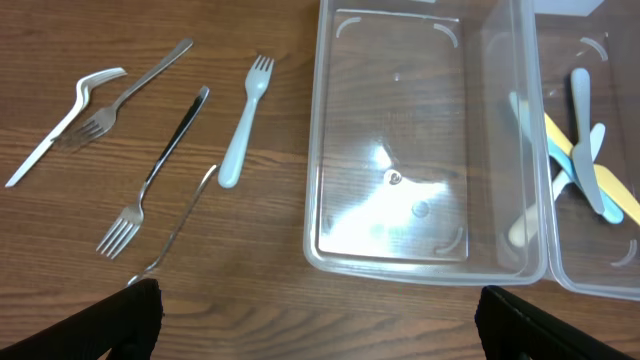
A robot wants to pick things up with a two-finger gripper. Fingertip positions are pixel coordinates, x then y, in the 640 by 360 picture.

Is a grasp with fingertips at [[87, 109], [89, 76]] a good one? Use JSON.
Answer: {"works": false, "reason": "slips"}

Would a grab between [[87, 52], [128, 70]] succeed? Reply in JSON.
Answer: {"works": false, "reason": "slips"}

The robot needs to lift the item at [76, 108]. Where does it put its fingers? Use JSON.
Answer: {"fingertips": [[74, 84], [102, 101]]}

